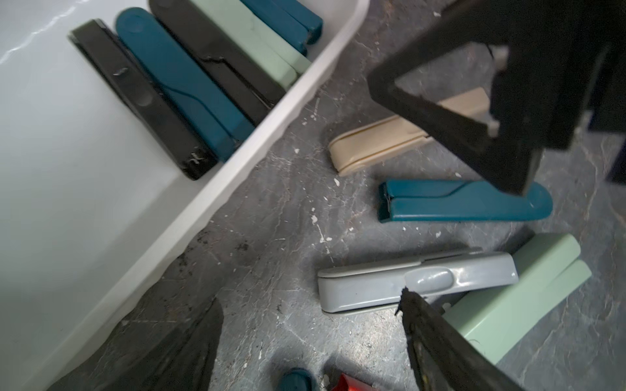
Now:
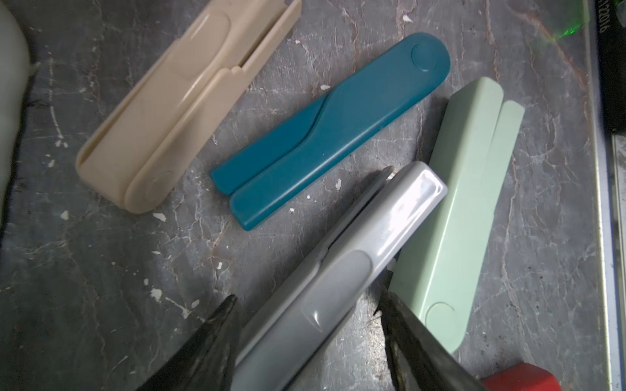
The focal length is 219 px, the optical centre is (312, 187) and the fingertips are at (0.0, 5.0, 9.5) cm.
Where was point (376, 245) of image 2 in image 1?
[460, 277]
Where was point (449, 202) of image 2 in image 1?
[511, 290]
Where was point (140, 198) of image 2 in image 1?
[349, 170]
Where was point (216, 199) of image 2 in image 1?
[368, 193]
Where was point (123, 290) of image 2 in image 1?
[301, 205]
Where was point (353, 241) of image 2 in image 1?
[449, 264]
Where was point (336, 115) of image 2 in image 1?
[466, 196]
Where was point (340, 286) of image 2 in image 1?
[428, 281]
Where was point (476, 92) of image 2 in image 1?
[560, 240]
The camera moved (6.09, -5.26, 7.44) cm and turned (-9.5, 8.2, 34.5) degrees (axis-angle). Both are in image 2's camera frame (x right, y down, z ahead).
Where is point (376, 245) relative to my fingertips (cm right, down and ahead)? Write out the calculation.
Same point in image 1: (460, 277)
Lens distortion: small
With the camera's turn undone = (460, 277) rotated by (9.5, -8.2, -34.5) degrees = (429, 154)
Disparity in y = 154 - 245 = -91 px
Pixels from centre = 154 - 187 = -33 px
Depth = (focal length * move down - pixels from centre * move ahead) / disparity = (219 * (-5.26) - (-33) * 7.44) / (-91) = (-1151.94 - (-245.52)) / (-91) = -906.42 / (-91) = 10.0 cm
Right of the camera = (x - centre x) * depth / focal length = (376 - 312) * 10.0 / 219 = 2.9 cm
Down from the camera = (y - centre y) * depth / focal length = (245 - 187) * 10.0 / 219 = 2.6 cm
Offset = (right, down, depth) - fingertips = (2.9, 2.6, 10.0) - (0.0, 5.0, 9.5) = (2.9, -2.4, 0.5) cm
Would closing now pinch that exact spot? no
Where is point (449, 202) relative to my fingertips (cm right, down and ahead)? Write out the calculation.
Same point in image 1: (511, 290)
Lens distortion: small, but non-square pixels can throw off triangulation
Depth by eye ≈ 11.2 cm
Right of the camera = (x - centre x) * depth / focal length = (449 - 312) * 11.2 / 219 = 7.0 cm
Down from the camera = (y - centre y) * depth / focal length = (202 - 187) * 11.2 / 219 = 0.8 cm
Offset = (right, down, depth) - fingertips = (7.0, 0.8, 11.2) - (0.0, 5.0, 9.5) = (7.0, -4.2, 1.7) cm
Would closing now pinch that exact spot? no
